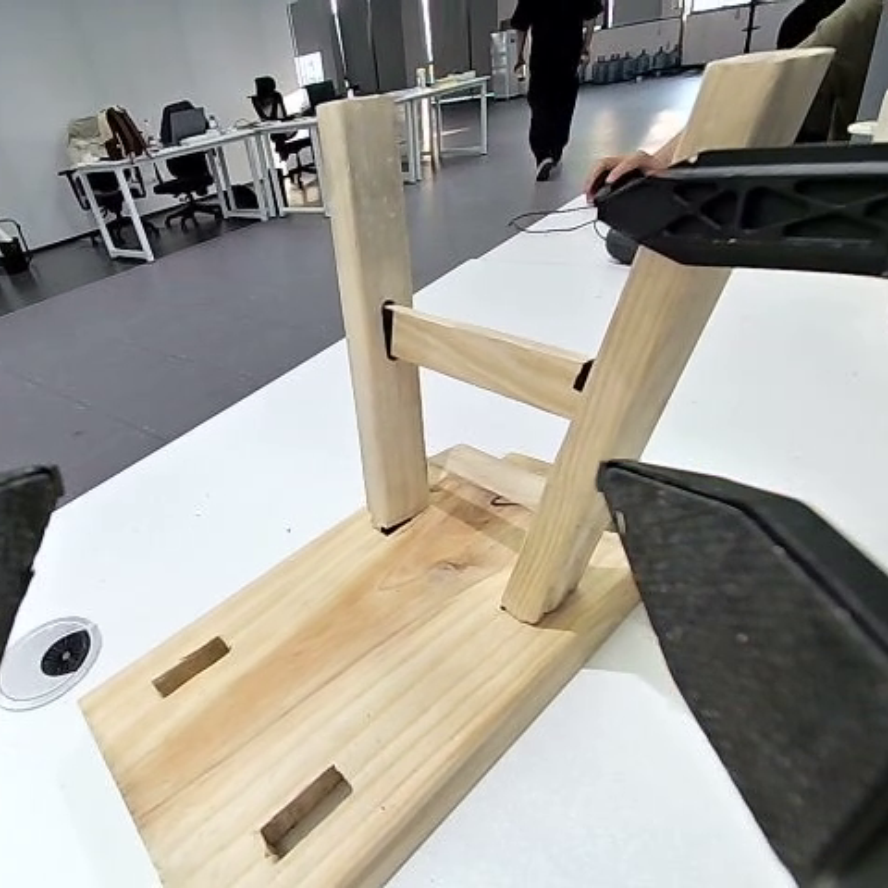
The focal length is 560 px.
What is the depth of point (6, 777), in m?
0.273
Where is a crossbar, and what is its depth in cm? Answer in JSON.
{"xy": [493, 361], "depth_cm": 23.4}
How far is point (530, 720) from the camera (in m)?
0.246
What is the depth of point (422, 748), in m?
0.224
